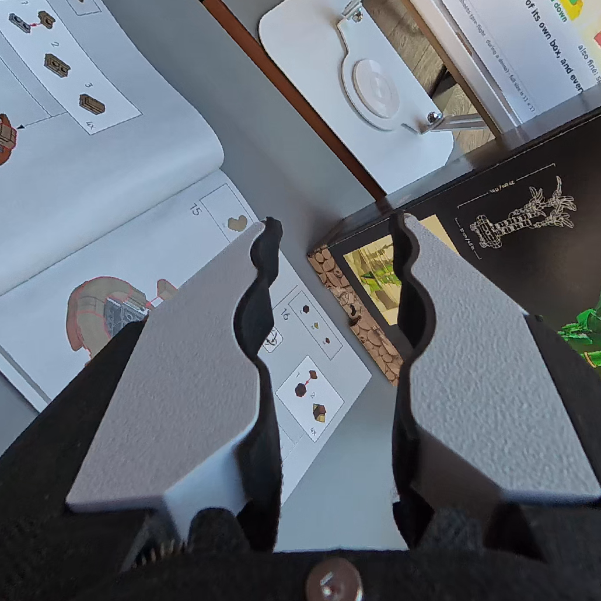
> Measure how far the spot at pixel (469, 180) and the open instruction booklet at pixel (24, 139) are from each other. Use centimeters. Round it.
I get 24 centimeters.
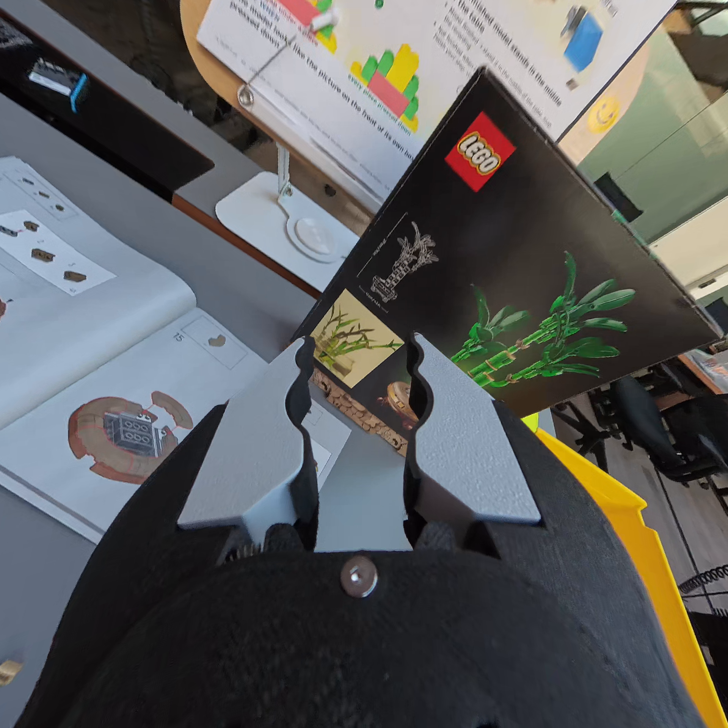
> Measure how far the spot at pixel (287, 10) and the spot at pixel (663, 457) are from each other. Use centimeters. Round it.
I get 226 centimeters.
